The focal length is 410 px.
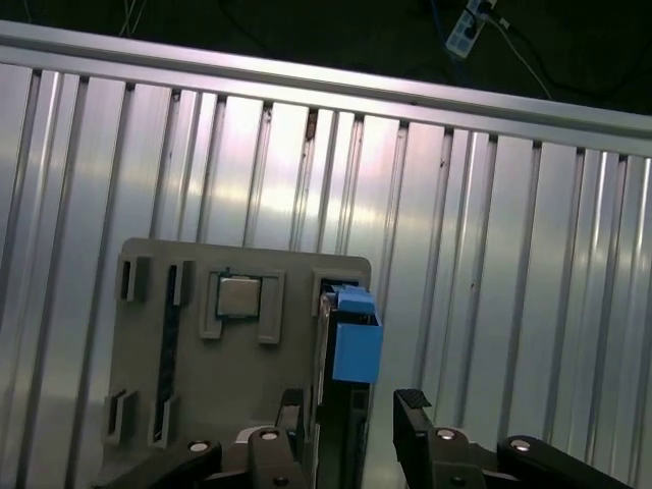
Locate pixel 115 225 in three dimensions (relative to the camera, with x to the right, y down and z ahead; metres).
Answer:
(-0.178, -0.021, 0.342)

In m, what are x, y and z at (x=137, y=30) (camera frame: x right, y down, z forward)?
(-0.557, -0.655, 1.186)

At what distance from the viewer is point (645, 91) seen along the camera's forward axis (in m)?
1.222

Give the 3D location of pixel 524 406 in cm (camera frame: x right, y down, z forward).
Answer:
(17.3, 13.6, 34.7)

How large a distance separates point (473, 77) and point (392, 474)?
3.872ft

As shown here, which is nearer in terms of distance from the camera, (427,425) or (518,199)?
(427,425)

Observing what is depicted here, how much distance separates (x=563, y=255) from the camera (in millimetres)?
353

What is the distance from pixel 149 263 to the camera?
329 mm

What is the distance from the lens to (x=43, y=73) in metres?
0.344

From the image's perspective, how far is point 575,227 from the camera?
356mm

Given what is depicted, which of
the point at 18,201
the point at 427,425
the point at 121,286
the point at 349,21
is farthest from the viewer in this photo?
the point at 349,21

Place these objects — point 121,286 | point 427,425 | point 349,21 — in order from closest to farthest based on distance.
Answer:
point 427,425, point 121,286, point 349,21

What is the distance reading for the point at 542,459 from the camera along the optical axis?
10.5cm

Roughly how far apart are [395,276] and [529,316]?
12.3 cm

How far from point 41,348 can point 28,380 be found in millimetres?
28

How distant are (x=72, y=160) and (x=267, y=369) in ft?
0.800

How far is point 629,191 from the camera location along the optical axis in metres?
0.356

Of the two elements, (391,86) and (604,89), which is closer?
(391,86)

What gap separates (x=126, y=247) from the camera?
33.2 centimetres

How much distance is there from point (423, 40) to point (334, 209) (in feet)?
3.532

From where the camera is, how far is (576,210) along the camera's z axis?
0.357m

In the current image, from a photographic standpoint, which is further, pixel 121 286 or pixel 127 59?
pixel 127 59

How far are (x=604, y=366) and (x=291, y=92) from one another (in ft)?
1.193
